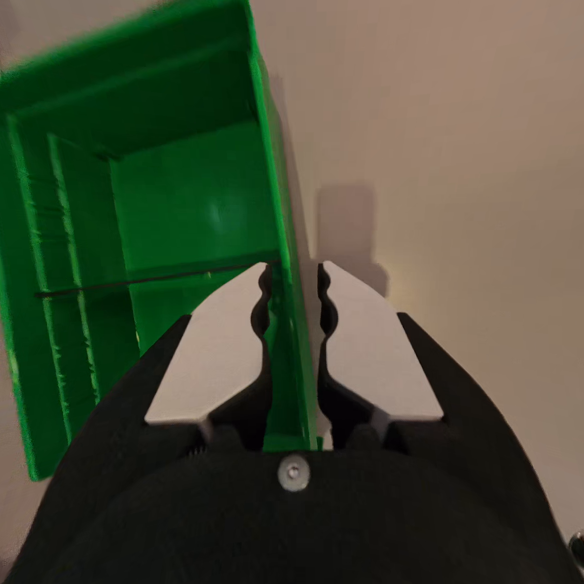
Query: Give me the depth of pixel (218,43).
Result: The camera is 168 mm from pixel (218,43).
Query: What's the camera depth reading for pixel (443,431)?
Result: The camera is 61 mm from pixel (443,431).
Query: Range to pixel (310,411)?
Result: Close to 182 mm.
